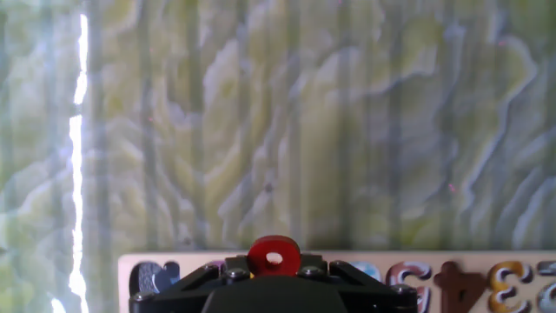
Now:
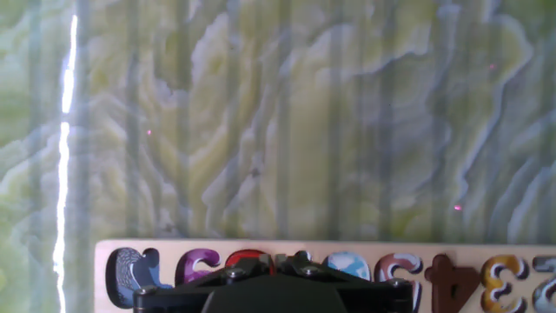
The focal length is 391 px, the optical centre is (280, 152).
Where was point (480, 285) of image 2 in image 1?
[487, 290]
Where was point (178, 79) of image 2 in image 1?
[191, 102]
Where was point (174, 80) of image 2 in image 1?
[187, 103]
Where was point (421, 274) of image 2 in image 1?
[430, 280]
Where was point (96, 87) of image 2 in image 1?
[112, 110]
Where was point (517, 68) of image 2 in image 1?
[522, 83]
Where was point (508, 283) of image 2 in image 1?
[514, 287]
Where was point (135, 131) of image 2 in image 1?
[152, 152]
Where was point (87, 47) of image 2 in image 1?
[100, 74]
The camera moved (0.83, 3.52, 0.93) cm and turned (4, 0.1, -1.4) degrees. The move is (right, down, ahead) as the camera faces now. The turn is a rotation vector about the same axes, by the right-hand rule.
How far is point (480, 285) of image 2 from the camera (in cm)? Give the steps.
Same point in image 1: (487, 290)
Lens distortion: small
Corrected for the turn = (487, 290) rotated by (-4, -0.1, 1.4) degrees = (488, 327)
Parallax in y = 327 - 285 = 42 px
Pixels from centre = 327 - 152 = 175 px
Depth = (focal length · move down - pixels from centre · move ahead) / parallax = (391 · 3.52 - 175 · 0.93) / 42 = (1376.32 - 162.75) / 42 = 1213.57 / 42 = 28.9 cm
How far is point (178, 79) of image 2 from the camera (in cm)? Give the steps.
Same point in image 1: (191, 102)
Lens distortion: small
Corrected for the turn = (191, 102) rotated by (-4, -0.1, 1.4) degrees = (192, 127)
Parallax in y = 127 - 79 = 48 px
Pixels from centre = 127 - 152 = -25 px
Depth = (focal length · move down - pixels from centre · move ahead) / parallax = (391 · 3.52 - (-25) · 0.93) / 48 = (1376.32 - (-23.25)) / 48 = 1399.57 / 48 = 29.2 cm
